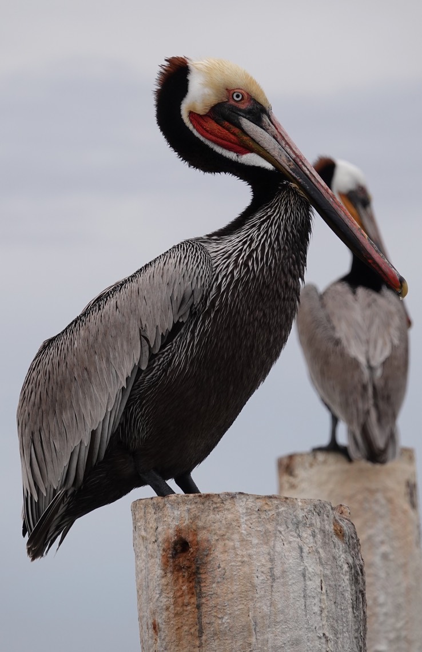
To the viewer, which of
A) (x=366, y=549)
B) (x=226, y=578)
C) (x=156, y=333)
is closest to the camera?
(x=226, y=578)

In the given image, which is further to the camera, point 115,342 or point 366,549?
point 366,549

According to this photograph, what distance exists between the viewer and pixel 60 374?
9.62 m

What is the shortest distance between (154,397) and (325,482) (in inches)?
385

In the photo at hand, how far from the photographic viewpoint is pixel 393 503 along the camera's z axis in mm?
18109

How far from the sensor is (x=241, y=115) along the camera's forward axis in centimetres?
968

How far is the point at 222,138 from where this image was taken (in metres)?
9.67

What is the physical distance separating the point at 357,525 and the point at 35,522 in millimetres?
8734

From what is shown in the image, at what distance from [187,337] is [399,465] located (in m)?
10.2

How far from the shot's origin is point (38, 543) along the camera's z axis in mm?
9547

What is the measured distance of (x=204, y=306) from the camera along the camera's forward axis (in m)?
8.80

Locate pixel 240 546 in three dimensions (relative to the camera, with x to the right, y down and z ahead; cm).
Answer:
(10, 74, 710)

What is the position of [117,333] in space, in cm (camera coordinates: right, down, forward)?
(-40, 3, 916)

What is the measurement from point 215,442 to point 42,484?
0.96m

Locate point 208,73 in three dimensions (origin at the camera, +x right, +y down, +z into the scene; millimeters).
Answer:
(-9, -1148, 9656)

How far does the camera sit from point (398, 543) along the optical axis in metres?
18.0

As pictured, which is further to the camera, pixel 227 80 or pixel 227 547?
pixel 227 80

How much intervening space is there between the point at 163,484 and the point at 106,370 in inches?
24.8

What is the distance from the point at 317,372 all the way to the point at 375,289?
126 cm

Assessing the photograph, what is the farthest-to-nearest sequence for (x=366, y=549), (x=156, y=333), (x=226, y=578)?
(x=366, y=549), (x=156, y=333), (x=226, y=578)

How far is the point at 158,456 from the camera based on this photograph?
885 cm

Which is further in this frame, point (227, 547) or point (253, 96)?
point (253, 96)

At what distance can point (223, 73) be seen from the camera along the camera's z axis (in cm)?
962
